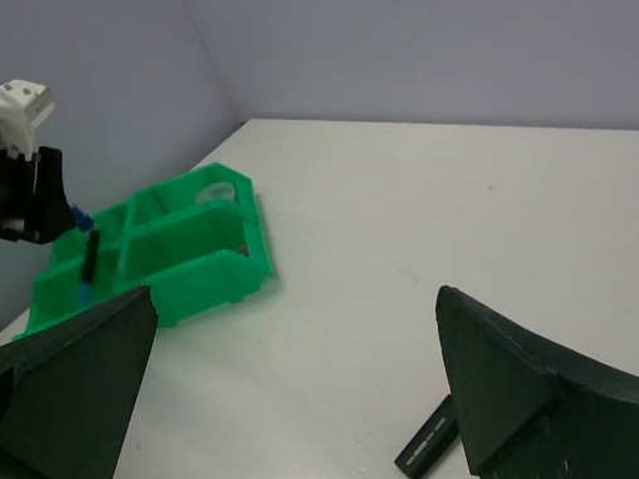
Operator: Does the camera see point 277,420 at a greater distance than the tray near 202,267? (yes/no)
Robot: No
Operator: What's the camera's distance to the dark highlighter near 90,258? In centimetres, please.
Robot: 64.5
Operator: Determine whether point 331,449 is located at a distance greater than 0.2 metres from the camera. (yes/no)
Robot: Yes
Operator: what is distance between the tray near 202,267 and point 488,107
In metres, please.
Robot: 0.470
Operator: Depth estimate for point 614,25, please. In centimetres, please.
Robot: 55.7
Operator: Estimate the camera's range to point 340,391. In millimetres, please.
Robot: 463
